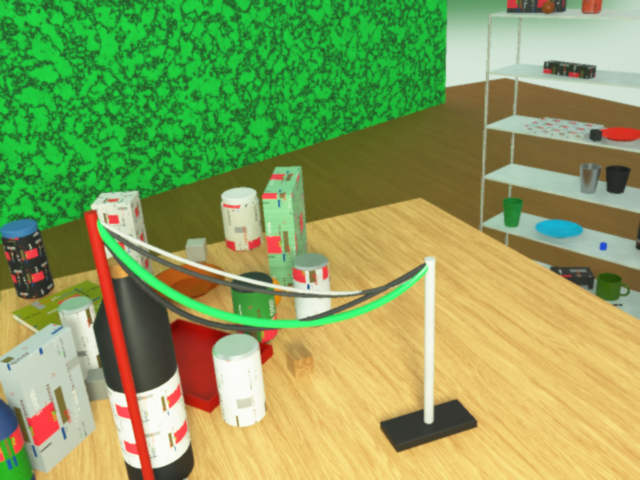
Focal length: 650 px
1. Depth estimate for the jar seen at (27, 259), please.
4.3 feet
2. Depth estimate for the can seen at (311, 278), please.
3.7 feet
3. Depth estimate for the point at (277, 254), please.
4.3 feet
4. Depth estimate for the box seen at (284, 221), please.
4.2 feet
